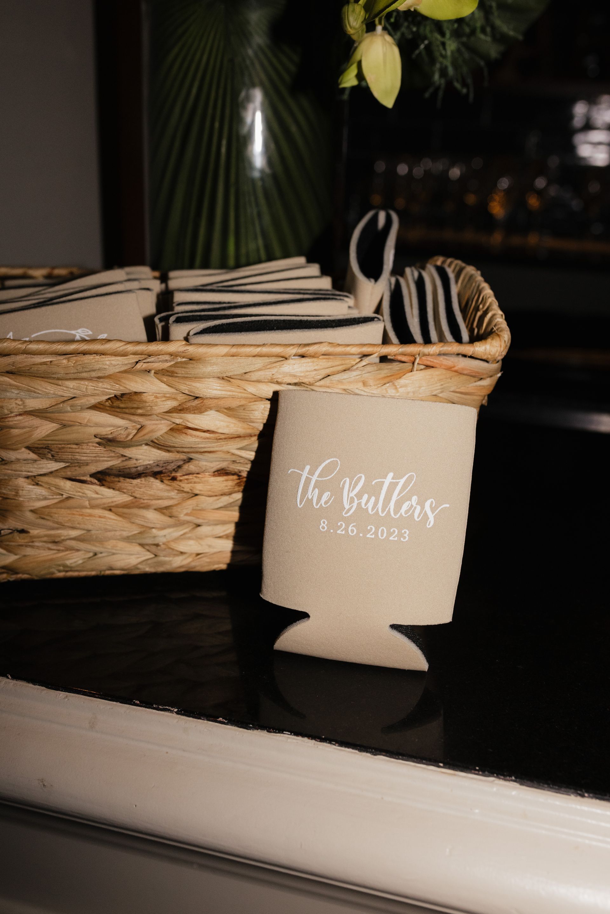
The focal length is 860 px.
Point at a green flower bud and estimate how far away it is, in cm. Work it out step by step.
Position in the image: (375, 66)
Opposite edges: (371, 32), (382, 104)
Span in the image = sqrt((382 - 371)**2 + (104 - 32)**2) = 73 px
Actual span ~ 4.1 cm
Distance = focal length * actual span / span in the image = 860 * 4.1 / 73 = 48.3 cm
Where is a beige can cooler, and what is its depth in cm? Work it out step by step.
Position in the image: (365, 521)
Opposite edges: (351, 661), (379, 397)
Span in the image = sqrt((379 - 351)**2 + (661 - 397)**2) = 265 px
Actual span ~ 13.2 cm
Distance = focal length * actual span / span in the image = 860 * 13.2 / 265 = 42.8 cm
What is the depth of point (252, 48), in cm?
64.8
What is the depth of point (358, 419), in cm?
42.5
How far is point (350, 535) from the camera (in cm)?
42.7
